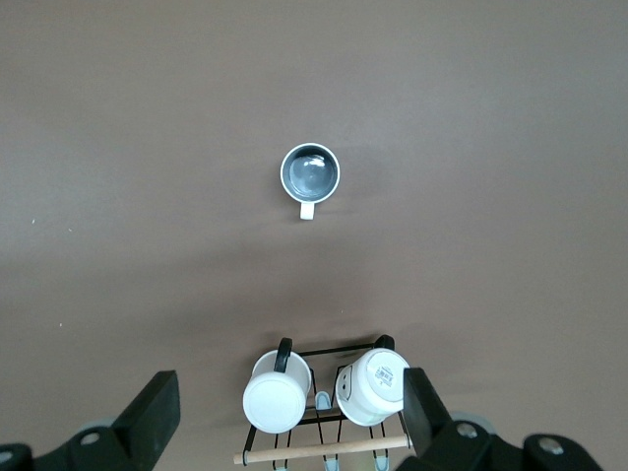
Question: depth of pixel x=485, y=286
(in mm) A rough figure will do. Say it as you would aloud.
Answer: Six hundred twenty-six millimetres.

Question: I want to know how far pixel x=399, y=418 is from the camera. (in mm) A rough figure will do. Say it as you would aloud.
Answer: Six hundred fourteen millimetres.

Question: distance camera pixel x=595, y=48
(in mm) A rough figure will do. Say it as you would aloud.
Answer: Five hundred seventy-two millimetres.

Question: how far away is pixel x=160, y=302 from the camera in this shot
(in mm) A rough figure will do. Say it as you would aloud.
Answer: Six hundred fifty-three millimetres.

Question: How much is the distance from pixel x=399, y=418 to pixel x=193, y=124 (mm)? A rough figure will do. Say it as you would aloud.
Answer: Five hundred seventy-nine millimetres.

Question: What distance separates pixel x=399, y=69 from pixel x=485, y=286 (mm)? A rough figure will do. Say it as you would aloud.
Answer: Three hundred seventy-six millimetres.

